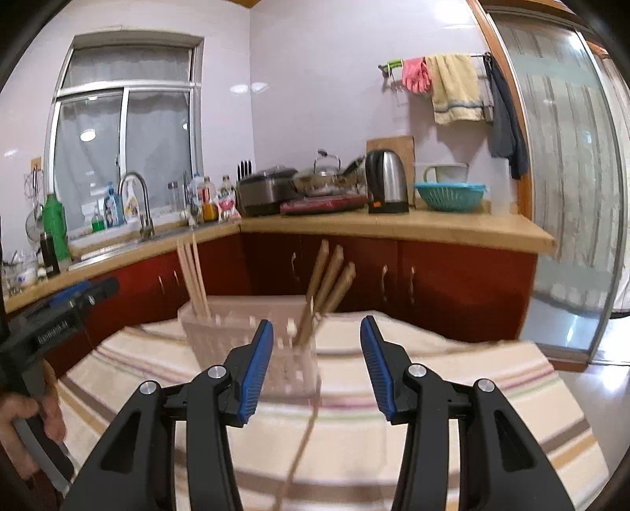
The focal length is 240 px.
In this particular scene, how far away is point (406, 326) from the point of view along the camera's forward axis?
52.3cm

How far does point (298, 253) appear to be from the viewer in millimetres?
865

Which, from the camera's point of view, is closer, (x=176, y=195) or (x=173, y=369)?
(x=173, y=369)

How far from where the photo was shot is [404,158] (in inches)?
39.70

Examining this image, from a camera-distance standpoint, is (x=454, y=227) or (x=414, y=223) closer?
(x=454, y=227)

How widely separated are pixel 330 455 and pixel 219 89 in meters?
2.04

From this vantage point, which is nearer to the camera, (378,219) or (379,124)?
(378,219)

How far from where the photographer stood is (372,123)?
3.549 feet

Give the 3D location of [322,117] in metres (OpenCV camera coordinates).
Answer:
(0.037, -0.882, 1.249)

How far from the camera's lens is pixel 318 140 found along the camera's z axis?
1317mm

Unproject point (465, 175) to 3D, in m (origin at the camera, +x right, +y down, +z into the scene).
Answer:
(0.584, -0.354, 0.765)

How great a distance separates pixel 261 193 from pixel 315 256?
1.656 feet

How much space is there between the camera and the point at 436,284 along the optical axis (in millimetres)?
578

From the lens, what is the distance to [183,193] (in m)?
1.29

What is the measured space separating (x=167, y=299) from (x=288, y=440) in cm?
77.7

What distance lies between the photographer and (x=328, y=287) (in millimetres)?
221

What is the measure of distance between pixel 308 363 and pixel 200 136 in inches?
64.77

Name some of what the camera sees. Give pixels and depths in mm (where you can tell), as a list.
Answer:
- glass door [571,197]
- holder [226,333]: 276 mm
- loose chopstick [299,452]: 228 mm
